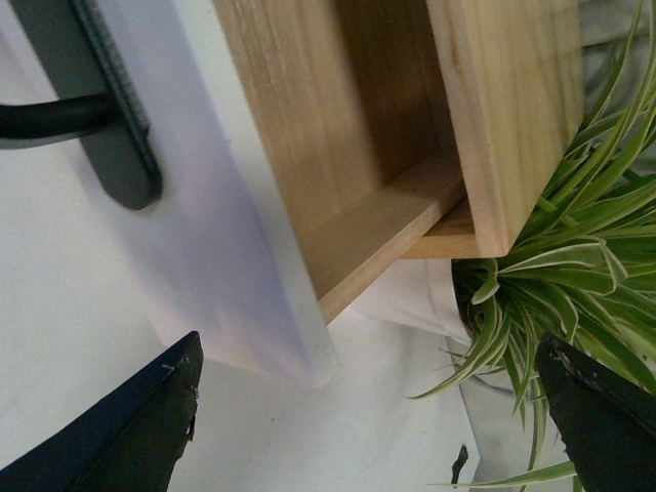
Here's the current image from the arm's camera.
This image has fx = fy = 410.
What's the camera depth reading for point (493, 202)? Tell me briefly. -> Looking through the camera, point (493, 202) is about 16.3 cm away.
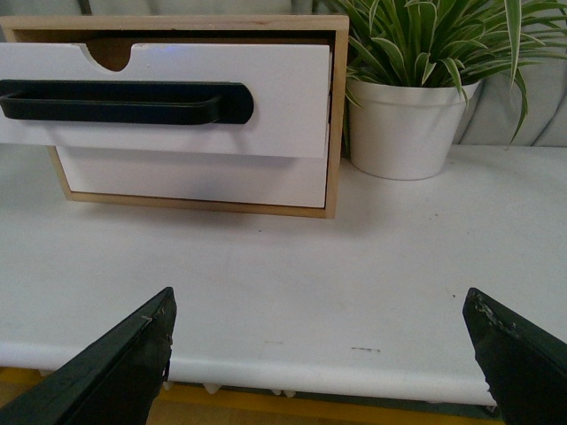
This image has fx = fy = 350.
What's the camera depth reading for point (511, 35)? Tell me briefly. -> Looking through the camera, point (511, 35) is about 31.0 cm away.
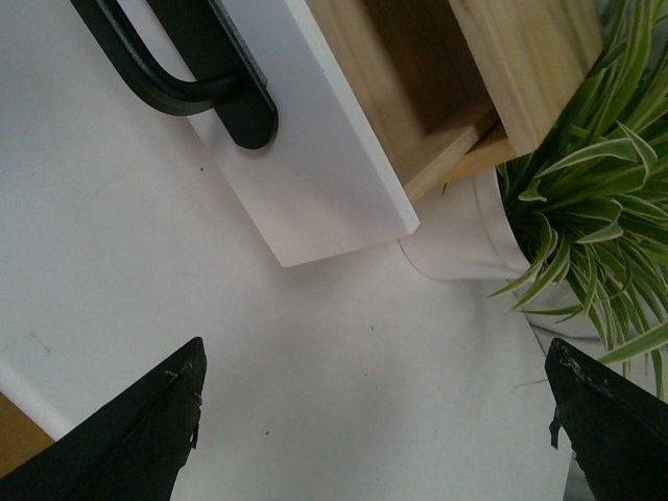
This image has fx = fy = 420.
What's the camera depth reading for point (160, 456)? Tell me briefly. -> Looking through the camera, point (160, 456) is about 7.8 cm away.
